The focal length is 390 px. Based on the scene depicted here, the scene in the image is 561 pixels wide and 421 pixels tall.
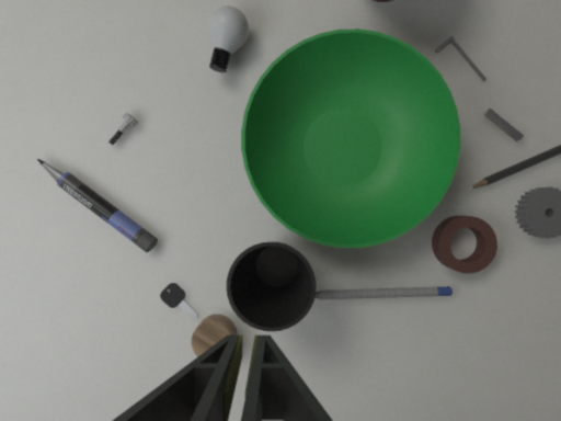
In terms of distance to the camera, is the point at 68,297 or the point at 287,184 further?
the point at 68,297

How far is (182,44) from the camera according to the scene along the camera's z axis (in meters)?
0.381

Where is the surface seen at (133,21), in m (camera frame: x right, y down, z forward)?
(-0.143, -0.183, 0.382)

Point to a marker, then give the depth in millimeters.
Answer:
[101, 207], 370 millimeters

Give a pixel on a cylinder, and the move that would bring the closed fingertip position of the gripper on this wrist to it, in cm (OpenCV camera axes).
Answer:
[212,332], offset (-5.3, 6.9, 23.5)

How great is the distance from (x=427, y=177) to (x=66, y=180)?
13.06 inches

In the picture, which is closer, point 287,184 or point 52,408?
point 287,184

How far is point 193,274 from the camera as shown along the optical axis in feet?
1.263

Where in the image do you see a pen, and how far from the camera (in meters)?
[384, 293], 0.370 meters

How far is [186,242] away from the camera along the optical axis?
38.5 cm

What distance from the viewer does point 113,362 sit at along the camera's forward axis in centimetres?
39.0

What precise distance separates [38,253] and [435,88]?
401mm

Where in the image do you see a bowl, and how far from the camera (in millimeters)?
[351, 138], 373 millimeters

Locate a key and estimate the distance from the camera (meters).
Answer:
(176, 298), 0.383 meters

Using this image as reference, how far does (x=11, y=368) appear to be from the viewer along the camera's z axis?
0.394m

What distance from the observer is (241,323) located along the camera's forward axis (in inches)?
15.13

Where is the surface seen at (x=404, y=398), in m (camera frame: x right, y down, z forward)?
(0.120, 0.182, 0.380)

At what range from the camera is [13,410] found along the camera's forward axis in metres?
0.395

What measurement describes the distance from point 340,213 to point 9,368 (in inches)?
14.30

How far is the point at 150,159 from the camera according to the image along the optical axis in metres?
0.384

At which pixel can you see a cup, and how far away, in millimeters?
[271,286], 376 millimeters

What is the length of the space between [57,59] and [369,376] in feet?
1.422
